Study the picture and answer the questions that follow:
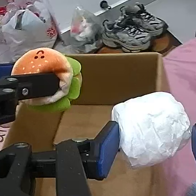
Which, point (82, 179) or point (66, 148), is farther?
point (66, 148)

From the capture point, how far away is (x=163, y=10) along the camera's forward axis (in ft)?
4.565

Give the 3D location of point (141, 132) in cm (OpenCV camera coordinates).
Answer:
(2.2, 1.8, 14.2)

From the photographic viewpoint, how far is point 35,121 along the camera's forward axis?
327 millimetres

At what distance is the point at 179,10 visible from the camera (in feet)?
4.437

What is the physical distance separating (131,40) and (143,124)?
1.051 m

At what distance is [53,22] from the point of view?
1.344m

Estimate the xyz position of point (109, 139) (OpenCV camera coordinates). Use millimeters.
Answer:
(5, 18, 121)

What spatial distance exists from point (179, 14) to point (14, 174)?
4.626 ft

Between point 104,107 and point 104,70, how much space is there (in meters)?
0.070

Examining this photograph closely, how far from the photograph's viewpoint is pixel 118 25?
1.158 meters

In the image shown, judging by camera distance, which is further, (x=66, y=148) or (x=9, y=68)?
(x=9, y=68)

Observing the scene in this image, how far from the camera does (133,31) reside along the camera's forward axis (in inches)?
46.02

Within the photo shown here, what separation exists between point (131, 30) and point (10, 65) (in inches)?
39.54

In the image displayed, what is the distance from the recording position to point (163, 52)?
115.7cm

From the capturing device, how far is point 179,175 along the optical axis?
0.974 ft

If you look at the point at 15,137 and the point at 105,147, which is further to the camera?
the point at 15,137
